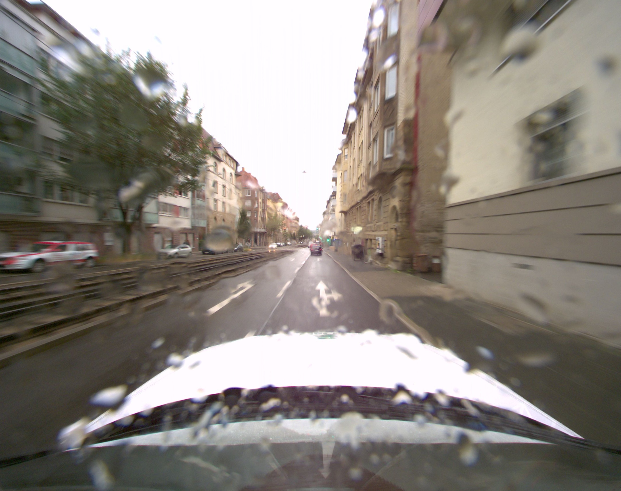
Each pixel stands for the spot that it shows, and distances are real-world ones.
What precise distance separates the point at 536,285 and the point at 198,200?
38428mm

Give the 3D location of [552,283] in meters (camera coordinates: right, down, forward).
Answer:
(4.17, 0.69, 4.08)

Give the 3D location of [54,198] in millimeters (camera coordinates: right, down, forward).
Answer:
(-18959, -3250, 16914)

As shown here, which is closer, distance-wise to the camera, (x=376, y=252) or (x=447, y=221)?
(x=447, y=221)

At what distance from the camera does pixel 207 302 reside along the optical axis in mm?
6040

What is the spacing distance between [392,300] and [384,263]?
905 centimetres

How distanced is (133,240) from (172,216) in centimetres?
678

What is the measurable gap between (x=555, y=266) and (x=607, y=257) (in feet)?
2.59

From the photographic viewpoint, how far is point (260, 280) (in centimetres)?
975

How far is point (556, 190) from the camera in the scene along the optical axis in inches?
158

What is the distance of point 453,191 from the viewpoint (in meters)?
7.14

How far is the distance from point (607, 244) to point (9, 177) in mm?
26767

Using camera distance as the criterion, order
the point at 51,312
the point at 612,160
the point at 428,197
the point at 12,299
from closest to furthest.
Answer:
1. the point at 612,160
2. the point at 51,312
3. the point at 12,299
4. the point at 428,197

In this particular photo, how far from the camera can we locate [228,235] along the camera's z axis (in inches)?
1916

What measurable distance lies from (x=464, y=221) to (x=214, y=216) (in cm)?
4201

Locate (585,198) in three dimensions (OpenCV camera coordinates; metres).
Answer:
(4.14, -0.69, 3.55)

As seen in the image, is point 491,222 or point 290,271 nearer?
point 491,222

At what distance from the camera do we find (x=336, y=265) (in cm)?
1657

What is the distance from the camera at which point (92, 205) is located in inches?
756

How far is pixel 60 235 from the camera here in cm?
1707

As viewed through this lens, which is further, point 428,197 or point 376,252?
point 376,252

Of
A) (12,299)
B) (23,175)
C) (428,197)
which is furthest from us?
(23,175)

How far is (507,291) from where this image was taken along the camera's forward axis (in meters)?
5.08
